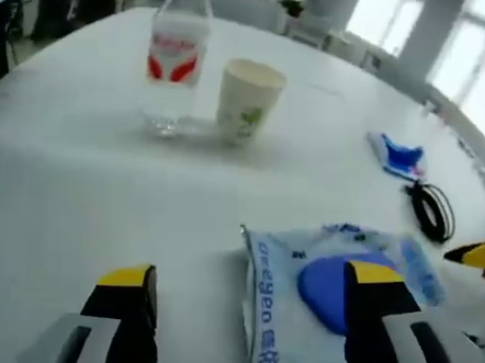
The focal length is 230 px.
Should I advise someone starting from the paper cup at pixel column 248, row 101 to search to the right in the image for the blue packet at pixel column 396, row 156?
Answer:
Yes
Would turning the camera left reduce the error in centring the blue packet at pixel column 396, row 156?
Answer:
No
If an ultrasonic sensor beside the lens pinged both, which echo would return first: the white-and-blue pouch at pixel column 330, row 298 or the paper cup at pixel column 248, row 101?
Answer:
The white-and-blue pouch
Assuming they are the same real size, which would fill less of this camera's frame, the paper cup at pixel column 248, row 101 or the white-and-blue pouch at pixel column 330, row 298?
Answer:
The paper cup
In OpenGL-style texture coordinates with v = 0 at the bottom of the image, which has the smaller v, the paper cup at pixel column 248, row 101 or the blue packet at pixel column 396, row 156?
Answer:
The blue packet
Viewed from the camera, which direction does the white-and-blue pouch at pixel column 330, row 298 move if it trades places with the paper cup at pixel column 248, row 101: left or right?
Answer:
Left
